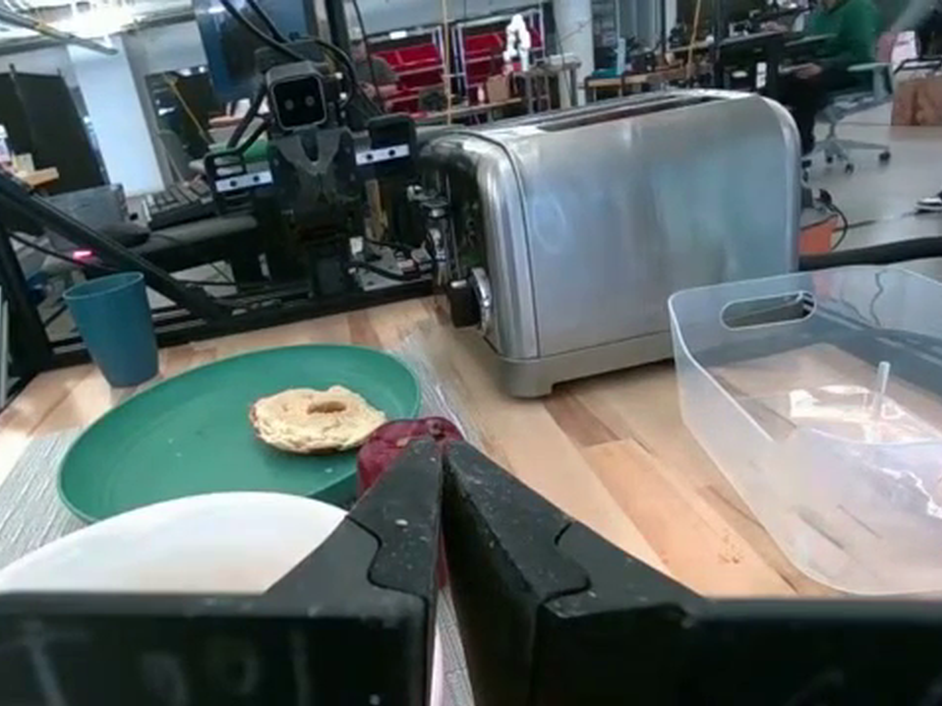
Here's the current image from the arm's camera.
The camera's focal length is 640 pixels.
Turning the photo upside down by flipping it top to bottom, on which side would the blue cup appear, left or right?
Left
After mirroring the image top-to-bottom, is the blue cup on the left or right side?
Left
